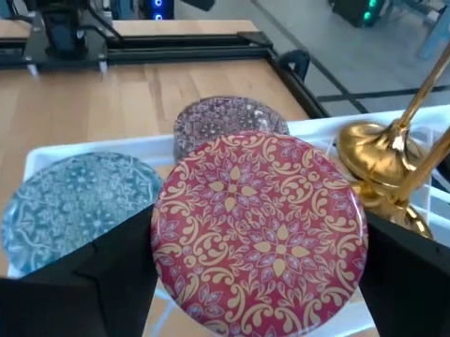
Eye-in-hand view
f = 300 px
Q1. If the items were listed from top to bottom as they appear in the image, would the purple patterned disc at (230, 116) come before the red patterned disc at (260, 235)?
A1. yes

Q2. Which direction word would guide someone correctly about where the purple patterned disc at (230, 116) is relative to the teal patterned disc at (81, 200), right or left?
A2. right

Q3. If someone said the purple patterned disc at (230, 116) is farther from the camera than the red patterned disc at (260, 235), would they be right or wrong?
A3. right

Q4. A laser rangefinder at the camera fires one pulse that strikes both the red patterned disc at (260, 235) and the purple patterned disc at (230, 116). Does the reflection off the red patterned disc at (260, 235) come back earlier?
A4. yes

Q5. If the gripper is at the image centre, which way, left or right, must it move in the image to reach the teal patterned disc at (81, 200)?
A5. left

